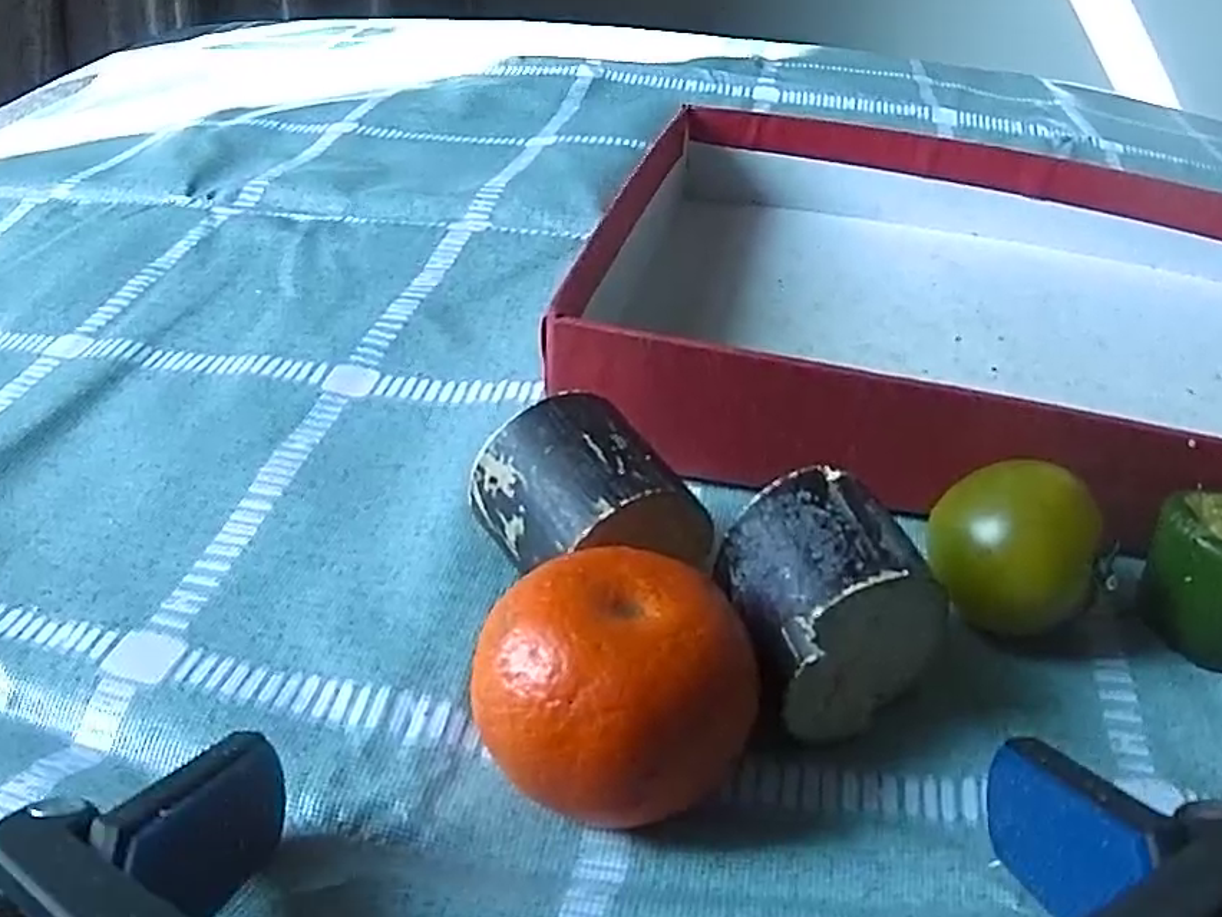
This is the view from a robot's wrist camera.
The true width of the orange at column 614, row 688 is 4.2 cm.
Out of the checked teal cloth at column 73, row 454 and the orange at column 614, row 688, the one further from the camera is the checked teal cloth.
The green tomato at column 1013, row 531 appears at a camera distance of 18.7 cm.
